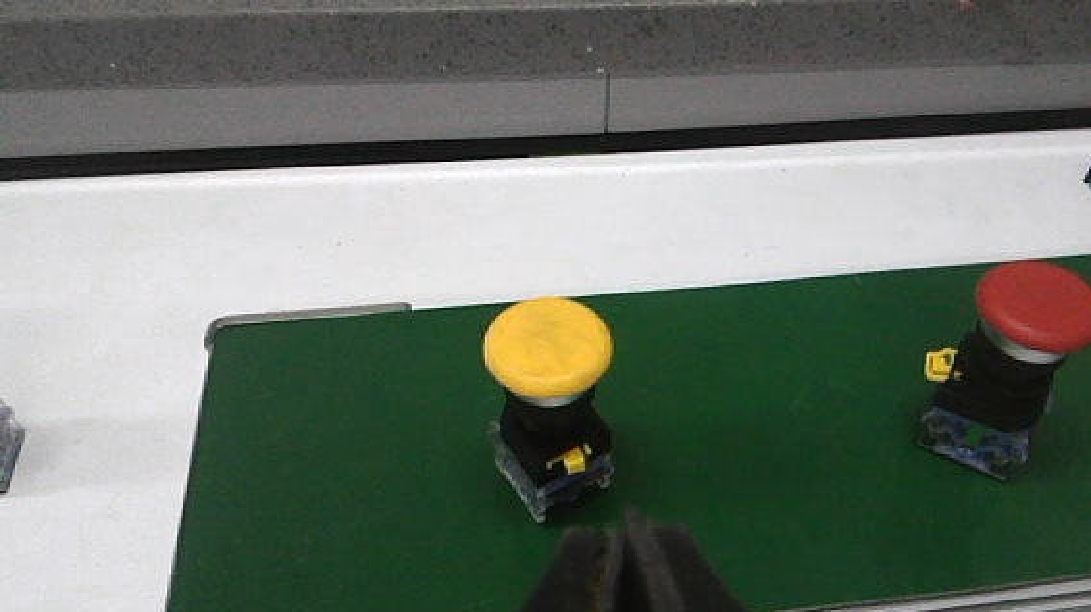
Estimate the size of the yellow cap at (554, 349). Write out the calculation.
True span ≈ 3.7 cm
Edges: (483, 349), (612, 349)
Span in pixels = 612 − 483 = 129 px
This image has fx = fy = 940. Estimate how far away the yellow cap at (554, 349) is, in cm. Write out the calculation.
Depth = focal length × true span ÷ span in pixels = 940 × 3.7 ÷ 129 = 27.0 cm
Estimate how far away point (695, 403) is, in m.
0.36
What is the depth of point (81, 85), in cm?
49.4
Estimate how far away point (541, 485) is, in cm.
30.4
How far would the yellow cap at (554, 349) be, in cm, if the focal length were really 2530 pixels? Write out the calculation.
Depth = focal length × true span ÷ span in pixels = 2530 × 3.7 ÷ 129 = 72.6 cm
